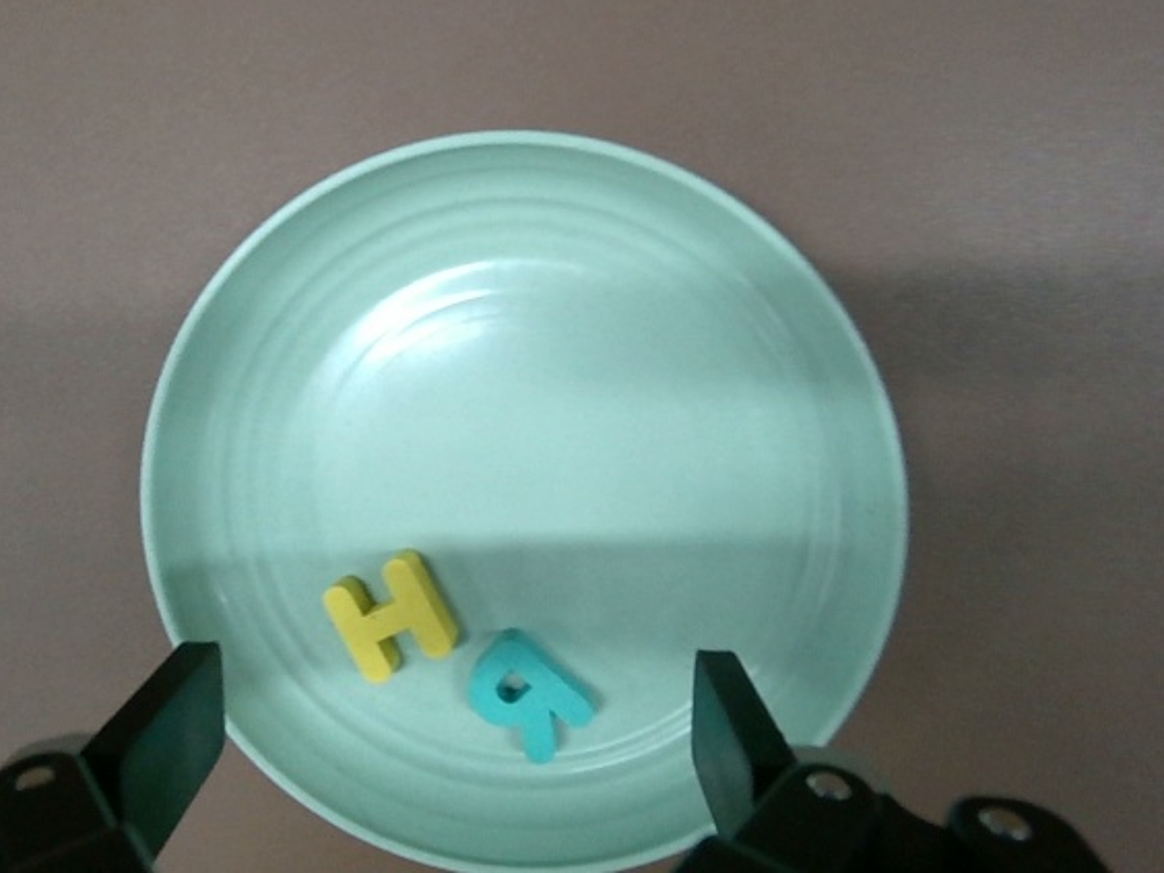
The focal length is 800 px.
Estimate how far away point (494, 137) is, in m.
0.20
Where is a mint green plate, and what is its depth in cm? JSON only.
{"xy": [529, 358], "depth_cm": 22.5}
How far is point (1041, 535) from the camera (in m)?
0.22
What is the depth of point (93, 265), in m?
0.24
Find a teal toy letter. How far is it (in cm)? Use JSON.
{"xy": [525, 688], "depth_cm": 23.2}
